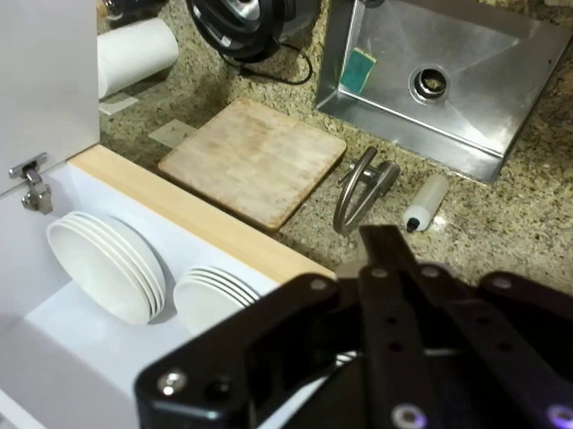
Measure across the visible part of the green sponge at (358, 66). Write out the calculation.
True span ≈ 11.0 cm
Edges: (348, 88), (365, 53)
Apparent span = sqrt((365 - 348)^2 + (88 - 53)^2) = 39 px
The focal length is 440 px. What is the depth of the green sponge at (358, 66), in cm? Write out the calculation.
Depth = focal length * true span / apparent span = 440 * 11.0 / 39 = 124.1 cm
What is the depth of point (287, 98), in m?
1.240
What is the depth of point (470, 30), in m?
1.040
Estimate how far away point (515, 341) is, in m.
0.091
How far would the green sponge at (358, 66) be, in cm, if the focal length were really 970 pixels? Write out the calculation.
Depth = focal length * true span / apparent span = 970 * 11.0 / 39 = 273.6 cm
